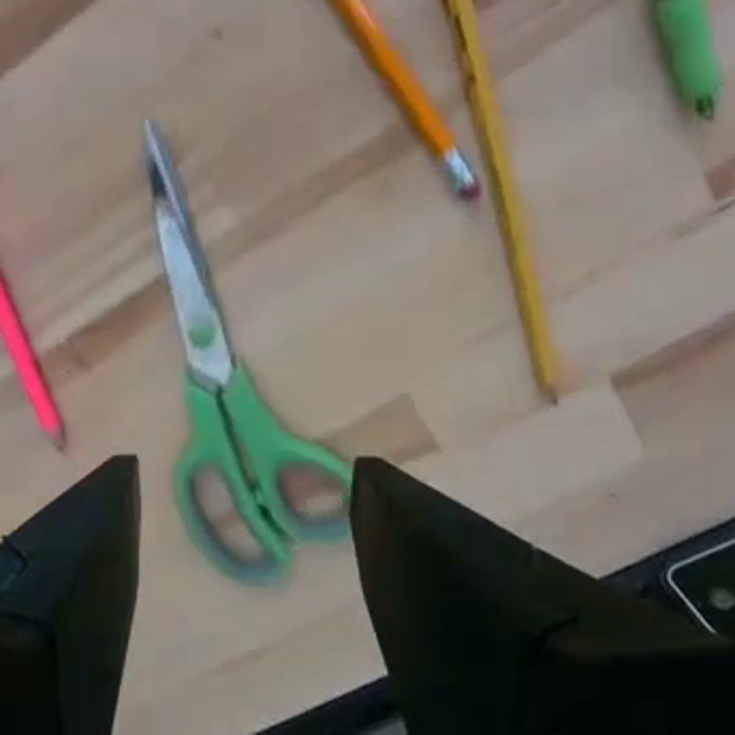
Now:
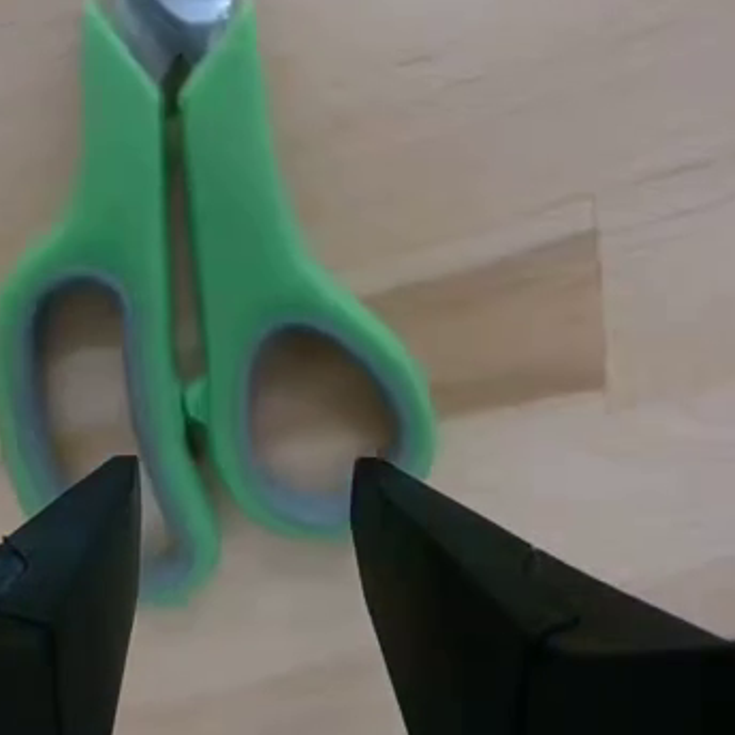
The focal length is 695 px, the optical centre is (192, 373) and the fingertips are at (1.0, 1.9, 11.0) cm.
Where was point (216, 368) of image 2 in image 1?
[263, 483]
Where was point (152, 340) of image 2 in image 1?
[235, 479]
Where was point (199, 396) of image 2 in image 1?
[260, 495]
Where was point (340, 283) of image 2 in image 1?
[303, 440]
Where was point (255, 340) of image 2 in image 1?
[275, 469]
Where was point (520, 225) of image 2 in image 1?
[371, 399]
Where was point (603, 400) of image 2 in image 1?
[441, 454]
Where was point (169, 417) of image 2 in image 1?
[251, 505]
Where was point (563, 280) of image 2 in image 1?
[399, 414]
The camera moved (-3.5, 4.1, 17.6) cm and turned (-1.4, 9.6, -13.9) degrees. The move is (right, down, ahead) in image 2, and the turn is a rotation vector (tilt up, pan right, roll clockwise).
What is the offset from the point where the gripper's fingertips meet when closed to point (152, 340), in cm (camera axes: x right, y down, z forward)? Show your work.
Match in image 1: (235, 479)
Lens distortion: small
With the camera's turn undone = (235, 479) rotated by (1.4, -9.6, 13.9) degrees = (95, 456)
Shift in y = 456 - 340 = 116 px
Pixels from centre = 456 - 373 = 83 px
Depth = (focal length * move down - pixels from centre * move ahead) / shift = (695 * 4.1 - 83 * 17.6) / 116 = (2849.5 - 1460.8) / 116 = 1388.7 / 116 = 12.0 cm
Right of the camera = (x - centre x) * depth / focal length = (152 - 192) * 12.0 / 695 = -0.7 cm
Down from the camera = (y - centre y) * depth / focal length = (340 - 373) * 12.0 / 695 = -0.6 cm
From the fingertips = (right, down, depth) - fingertips = (-0.7, -0.6, 12.0) - (1.0, 1.9, 11.0) = (-1.7, -2.5, 1.0) cm
Is that point where the fingertips would close? no
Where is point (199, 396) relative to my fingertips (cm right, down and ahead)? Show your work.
Match in image 1: (260, 495)
Lens distortion: small
With the camera's turn undone = (260, 495) rotated by (1.4, -9.6, 13.9) degrees = (115, 476)
Shift in x = 115 - 199 = -84 px
Pixels from centre = 115 - 192 = -77 px
Depth = (focal length * move right - pixels from centre * move ahead) / shift = (695 * (-3.5) - (-77) * 17.6) / (-84) = (-2432.5 - (-1355.2)) / (-84) = -1077.3 / (-84) = 12.8 cm
Right of the camera = (x - centre x) * depth / focal length = (199 - 192) * 12.8 / 695 = 0.1 cm
Down from the camera = (y - centre y) * depth / focal length = (396 - 373) * 12.8 / 695 = 0.4 cm
From the fingertips = (right, down, depth) - fingertips = (0.1, 0.4, 12.8) - (1.0, 1.9, 11.0) = (-0.9, -1.5, 1.8) cm
Is that point where the fingertips would close? no
